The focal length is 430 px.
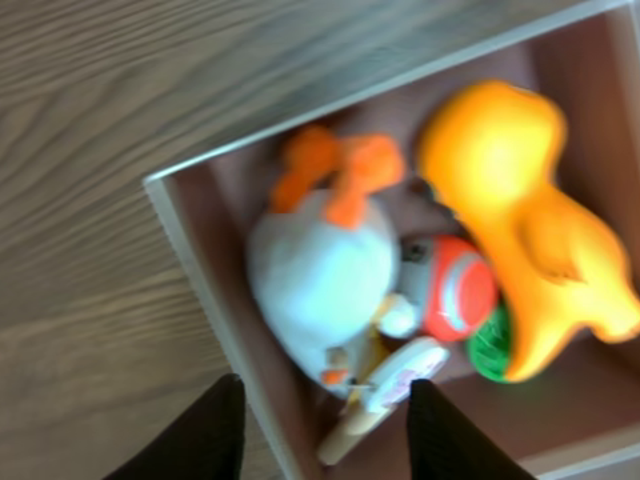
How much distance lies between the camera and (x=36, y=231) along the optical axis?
26.8cm

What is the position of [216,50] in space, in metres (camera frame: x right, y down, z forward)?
(-0.057, -0.105, 0.240)

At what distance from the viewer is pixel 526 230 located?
0.187 metres

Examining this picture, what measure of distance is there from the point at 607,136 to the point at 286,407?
19.8 centimetres

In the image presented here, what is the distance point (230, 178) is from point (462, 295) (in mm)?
145

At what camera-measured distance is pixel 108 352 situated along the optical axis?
0.943 ft

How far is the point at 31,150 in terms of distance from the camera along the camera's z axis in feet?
0.839

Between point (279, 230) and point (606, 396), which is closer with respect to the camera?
point (279, 230)

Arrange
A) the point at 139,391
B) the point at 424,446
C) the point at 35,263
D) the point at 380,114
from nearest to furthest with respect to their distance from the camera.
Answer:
1. the point at 424,446
2. the point at 380,114
3. the point at 35,263
4. the point at 139,391

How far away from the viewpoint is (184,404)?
0.970ft

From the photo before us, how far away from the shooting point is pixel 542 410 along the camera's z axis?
232 mm

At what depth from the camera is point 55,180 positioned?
0.260 m

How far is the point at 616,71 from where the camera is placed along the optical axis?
0.167m

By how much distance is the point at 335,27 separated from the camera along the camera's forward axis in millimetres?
235

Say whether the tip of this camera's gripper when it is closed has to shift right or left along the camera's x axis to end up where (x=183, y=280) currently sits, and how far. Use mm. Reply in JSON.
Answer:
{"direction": "left", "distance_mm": 86}

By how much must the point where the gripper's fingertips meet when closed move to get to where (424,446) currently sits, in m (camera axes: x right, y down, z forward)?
(0.018, 0.004, -0.017)

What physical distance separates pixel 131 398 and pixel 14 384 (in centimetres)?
8.0

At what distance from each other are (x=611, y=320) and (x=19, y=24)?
340mm

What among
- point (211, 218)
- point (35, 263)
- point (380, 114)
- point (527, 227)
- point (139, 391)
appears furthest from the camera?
point (139, 391)

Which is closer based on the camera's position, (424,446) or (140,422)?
(424,446)

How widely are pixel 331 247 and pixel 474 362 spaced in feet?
0.418

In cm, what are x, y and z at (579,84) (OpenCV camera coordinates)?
(11.9, -7.1, 19.5)

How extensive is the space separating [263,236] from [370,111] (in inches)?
3.76

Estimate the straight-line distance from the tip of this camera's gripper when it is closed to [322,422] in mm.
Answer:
195

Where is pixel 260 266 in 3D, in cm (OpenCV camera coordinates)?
(-2.8, 1.2, 20.5)

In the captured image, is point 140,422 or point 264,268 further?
point 140,422

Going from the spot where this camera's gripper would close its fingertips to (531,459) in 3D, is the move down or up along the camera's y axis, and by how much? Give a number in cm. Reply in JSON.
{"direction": "down", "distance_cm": 7.4}
